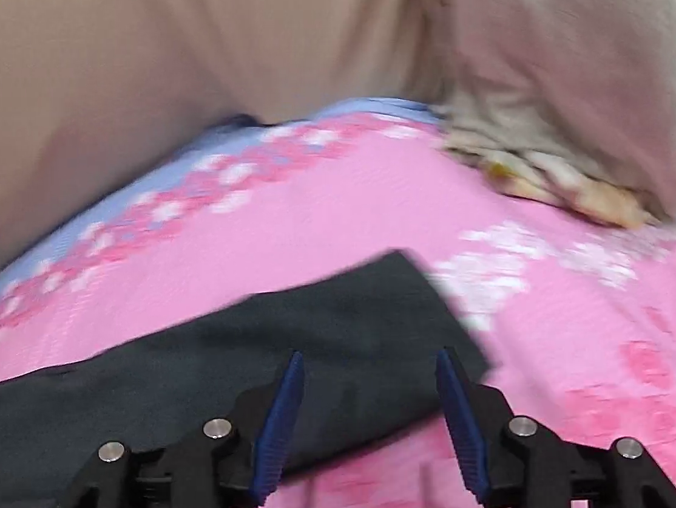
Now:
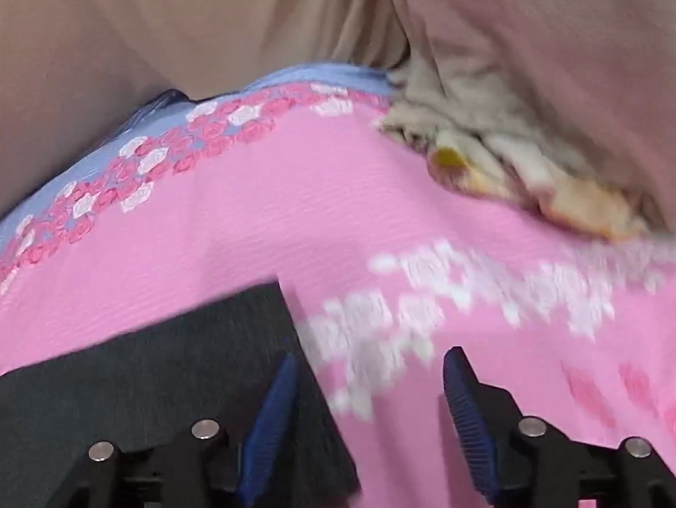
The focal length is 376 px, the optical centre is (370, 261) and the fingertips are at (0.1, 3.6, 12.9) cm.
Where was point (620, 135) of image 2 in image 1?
[626, 146]
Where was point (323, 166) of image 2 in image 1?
[402, 176]
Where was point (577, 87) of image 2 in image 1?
[593, 112]
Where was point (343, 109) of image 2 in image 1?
[406, 133]
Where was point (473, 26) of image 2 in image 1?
[513, 68]
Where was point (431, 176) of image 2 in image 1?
[485, 184]
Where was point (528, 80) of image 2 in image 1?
[556, 109]
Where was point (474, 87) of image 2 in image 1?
[515, 116]
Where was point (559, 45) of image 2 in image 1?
[579, 82]
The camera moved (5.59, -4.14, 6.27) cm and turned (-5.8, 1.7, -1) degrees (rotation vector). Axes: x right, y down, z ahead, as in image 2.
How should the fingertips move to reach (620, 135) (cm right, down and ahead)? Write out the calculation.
Same point in image 1: (626, 146)
Lens distortion: too large to triangulate
Depth ≈ 18.3 cm
Right of the camera ≈ 15.3 cm
Down from the camera ≈ -7.7 cm
Offset = (right, down, depth) − fingertips = (15.3, -7.7, 18.3) − (0.1, 3.6, 12.9) = (15.2, -11.3, 5.4) cm
Would the fingertips close on that exact spot? no
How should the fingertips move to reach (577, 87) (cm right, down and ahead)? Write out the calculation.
Same point in image 1: (593, 112)
Lens distortion: too large to triangulate
Depth ≈ 18.6 cm
Right of the camera ≈ 12.7 cm
Down from the camera ≈ -10.6 cm
Offset = (right, down, depth) − fingertips = (12.7, -10.6, 18.6) − (0.1, 3.6, 12.9) = (12.6, -14.2, 5.7) cm
Would the fingertips close on that exact spot? no
